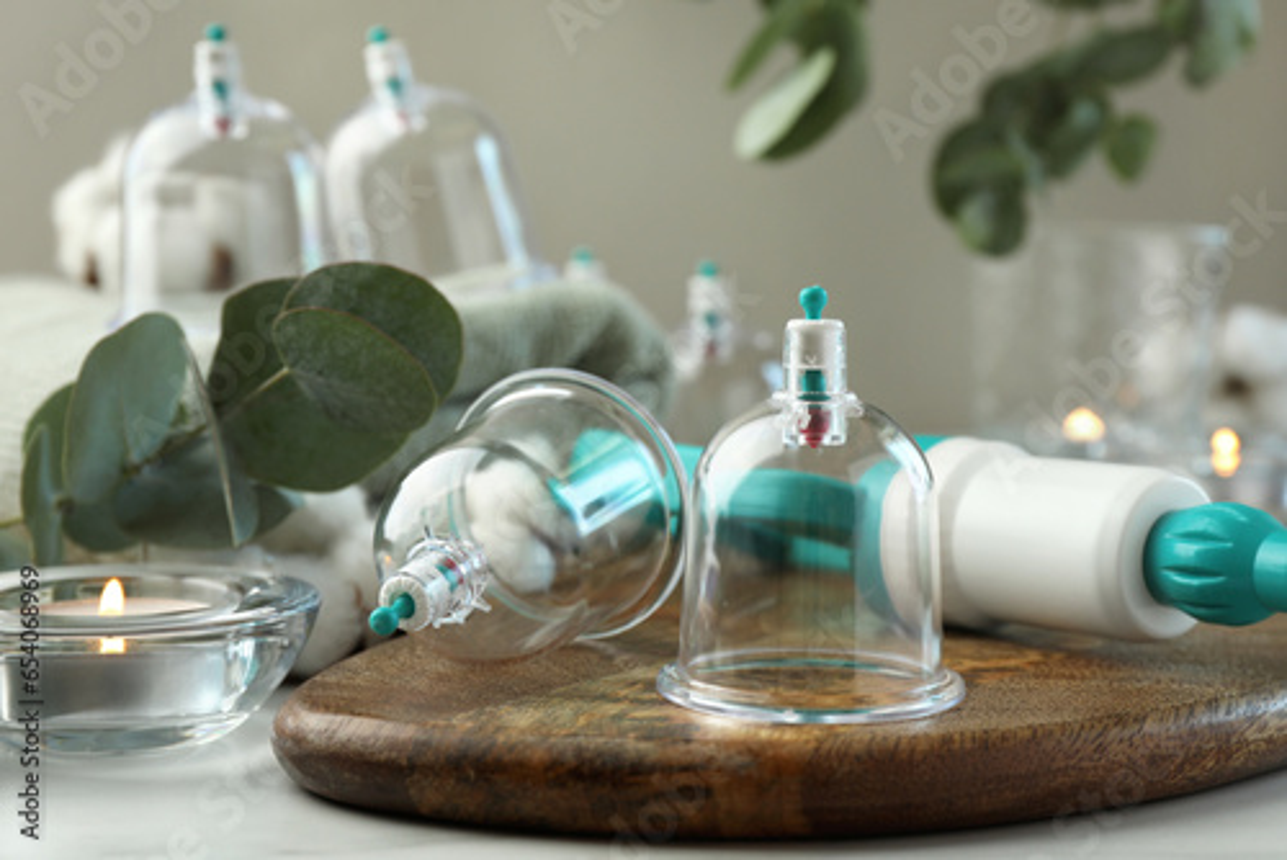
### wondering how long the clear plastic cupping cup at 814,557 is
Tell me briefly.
Around 3 inches long.

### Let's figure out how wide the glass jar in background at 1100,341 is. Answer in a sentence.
It's about 4 inches across.

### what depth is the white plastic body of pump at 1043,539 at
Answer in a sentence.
It's about 20 inches away.

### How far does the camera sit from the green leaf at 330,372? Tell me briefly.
Roughly 21 inches.

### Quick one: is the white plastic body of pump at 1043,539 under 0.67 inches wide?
No

